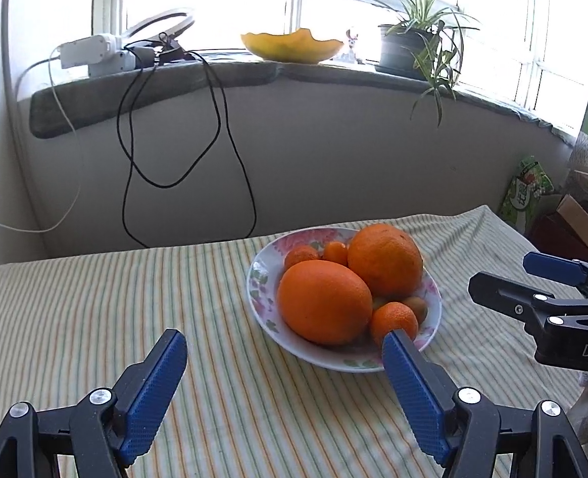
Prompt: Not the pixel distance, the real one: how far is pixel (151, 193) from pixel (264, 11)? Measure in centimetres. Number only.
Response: 98.7

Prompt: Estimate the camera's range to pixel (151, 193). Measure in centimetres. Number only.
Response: 49.2

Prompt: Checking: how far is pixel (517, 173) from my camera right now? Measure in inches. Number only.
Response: 29.0

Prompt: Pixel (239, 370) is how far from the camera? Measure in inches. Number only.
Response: 8.9

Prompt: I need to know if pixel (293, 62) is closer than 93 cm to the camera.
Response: yep

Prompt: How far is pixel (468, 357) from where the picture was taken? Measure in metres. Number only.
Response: 0.241

